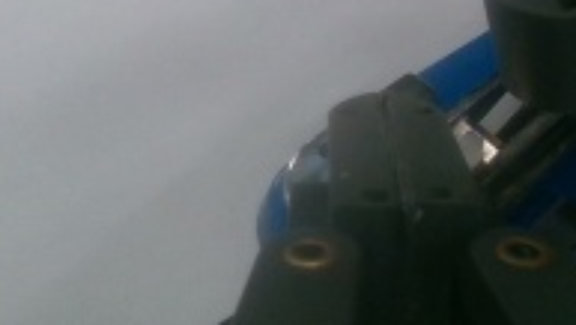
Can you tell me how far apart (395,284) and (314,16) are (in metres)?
0.13

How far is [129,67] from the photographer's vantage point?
166mm

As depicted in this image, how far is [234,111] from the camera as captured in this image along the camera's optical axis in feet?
0.52

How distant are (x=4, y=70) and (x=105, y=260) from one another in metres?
0.06

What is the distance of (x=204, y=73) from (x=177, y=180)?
3.3 cm

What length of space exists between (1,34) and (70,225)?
6.3cm

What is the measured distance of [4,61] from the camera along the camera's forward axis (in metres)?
0.17

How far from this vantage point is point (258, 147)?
0.15 metres

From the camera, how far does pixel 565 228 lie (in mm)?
118

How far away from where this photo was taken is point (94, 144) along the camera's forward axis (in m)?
0.15

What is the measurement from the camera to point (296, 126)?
0.517 ft

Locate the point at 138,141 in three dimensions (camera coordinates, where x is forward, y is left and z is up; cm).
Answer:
(15.3, 3.5, 0.5)

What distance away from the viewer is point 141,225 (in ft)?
0.46

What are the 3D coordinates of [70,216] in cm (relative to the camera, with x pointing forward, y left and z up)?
(14.1, 4.6, -1.1)

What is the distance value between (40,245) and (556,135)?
0.346 feet

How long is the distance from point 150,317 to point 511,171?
74 millimetres

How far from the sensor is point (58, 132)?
153mm

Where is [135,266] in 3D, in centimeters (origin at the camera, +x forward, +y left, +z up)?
(13.5, 3.1, -2.1)
